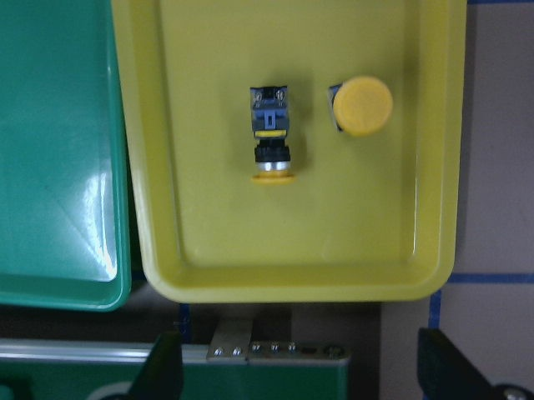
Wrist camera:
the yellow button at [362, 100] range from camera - 25.6 cm
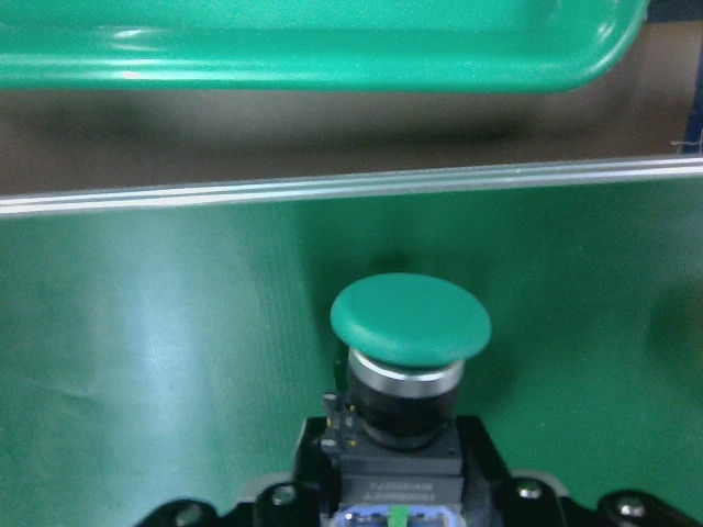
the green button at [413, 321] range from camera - 12.7 cm
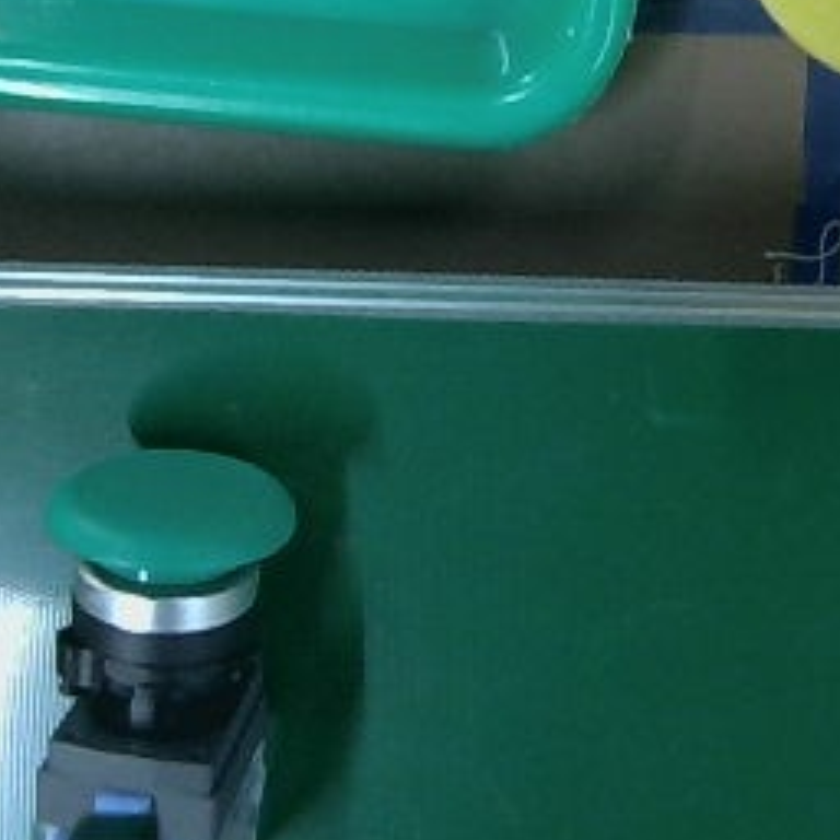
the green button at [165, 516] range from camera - 23.7 cm
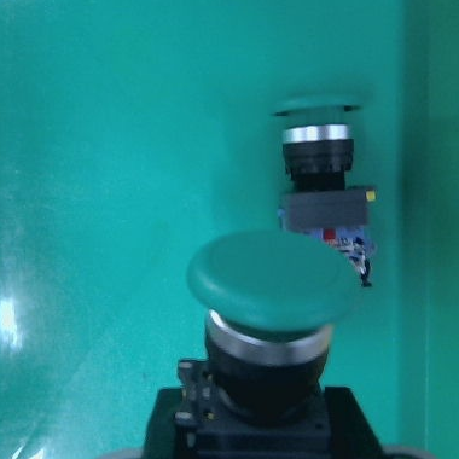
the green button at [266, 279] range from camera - 12.2 cm
